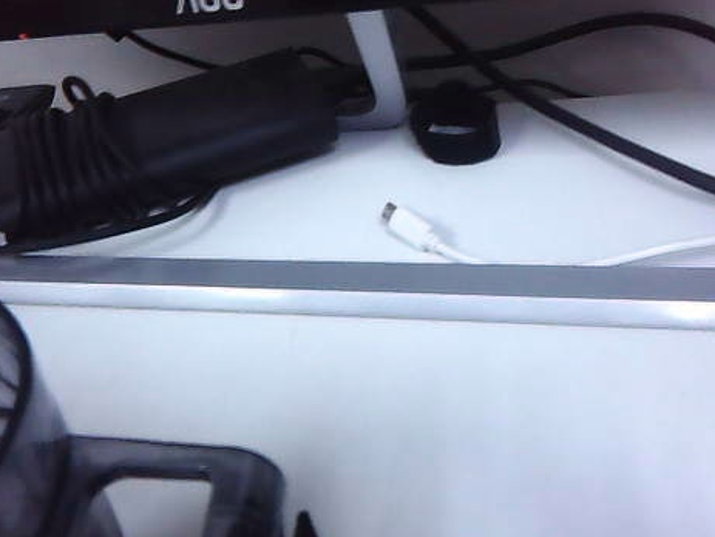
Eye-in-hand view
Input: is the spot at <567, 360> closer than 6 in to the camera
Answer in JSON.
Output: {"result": false}
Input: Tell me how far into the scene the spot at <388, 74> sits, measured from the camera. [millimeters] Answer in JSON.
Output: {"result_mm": 299}
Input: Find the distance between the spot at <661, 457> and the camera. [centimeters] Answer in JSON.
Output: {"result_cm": 18.5}
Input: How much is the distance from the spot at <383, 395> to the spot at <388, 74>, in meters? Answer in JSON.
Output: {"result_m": 0.149}
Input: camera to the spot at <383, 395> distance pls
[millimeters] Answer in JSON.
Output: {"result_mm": 213}
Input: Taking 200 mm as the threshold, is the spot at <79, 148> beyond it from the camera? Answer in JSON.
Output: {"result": true}
